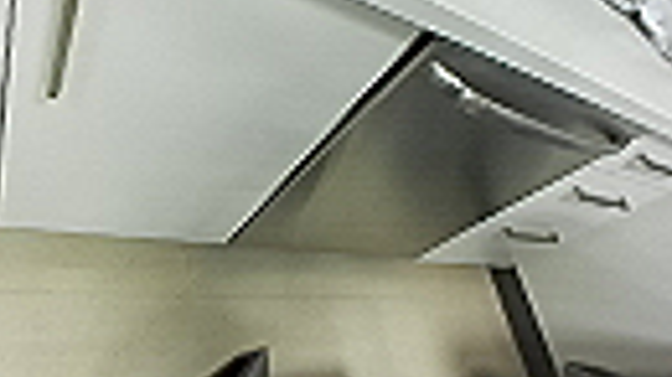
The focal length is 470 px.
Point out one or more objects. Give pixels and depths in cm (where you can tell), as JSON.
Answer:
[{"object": "dishwasher", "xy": [426, 173]}, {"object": "bar handle", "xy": [519, 116], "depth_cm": 73.3}]

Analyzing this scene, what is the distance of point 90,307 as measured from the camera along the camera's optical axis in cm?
99.3

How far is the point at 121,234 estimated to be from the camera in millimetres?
1016

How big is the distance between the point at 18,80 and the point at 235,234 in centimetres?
60.4

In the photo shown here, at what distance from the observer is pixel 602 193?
122.1 centimetres

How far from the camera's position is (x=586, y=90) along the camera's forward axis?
0.752 metres

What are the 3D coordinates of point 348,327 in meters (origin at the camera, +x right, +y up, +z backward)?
(0.036, -0.392, -1.334)

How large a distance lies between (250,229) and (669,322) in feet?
3.788

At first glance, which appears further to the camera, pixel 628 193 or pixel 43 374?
pixel 628 193

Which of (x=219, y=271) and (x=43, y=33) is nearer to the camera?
(x=43, y=33)

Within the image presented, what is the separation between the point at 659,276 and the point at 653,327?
14.6cm

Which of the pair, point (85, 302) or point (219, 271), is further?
point (219, 271)

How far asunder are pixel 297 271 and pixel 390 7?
92.5 centimetres

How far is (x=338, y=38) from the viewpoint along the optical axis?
61.6 centimetres

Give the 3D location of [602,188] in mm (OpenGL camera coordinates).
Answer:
(673, 1, -1194)

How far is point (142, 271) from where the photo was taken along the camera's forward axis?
1.089 metres

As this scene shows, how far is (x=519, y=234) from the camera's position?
140.1cm

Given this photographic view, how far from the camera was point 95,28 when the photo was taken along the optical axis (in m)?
0.543
